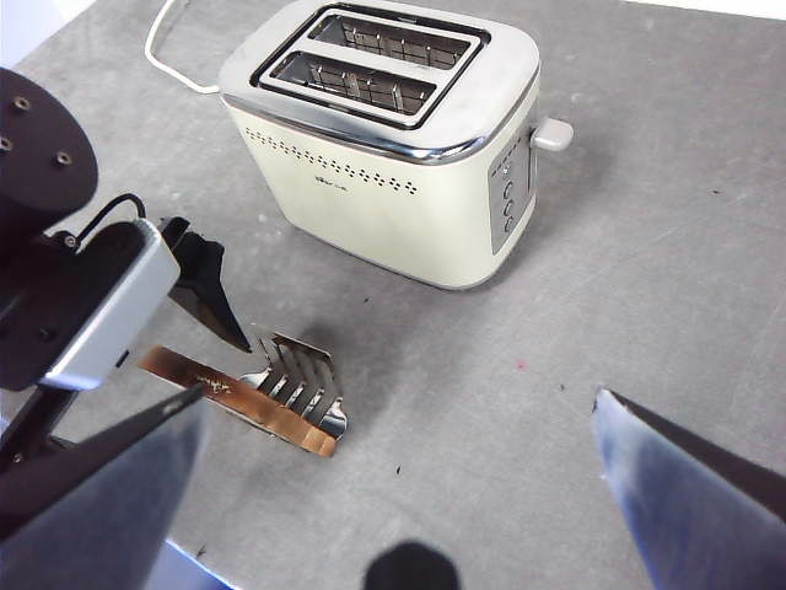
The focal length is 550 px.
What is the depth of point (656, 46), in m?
0.643
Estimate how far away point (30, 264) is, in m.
0.246
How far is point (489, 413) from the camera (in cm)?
44.5
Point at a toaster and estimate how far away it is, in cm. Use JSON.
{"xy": [391, 128], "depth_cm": 37.5}
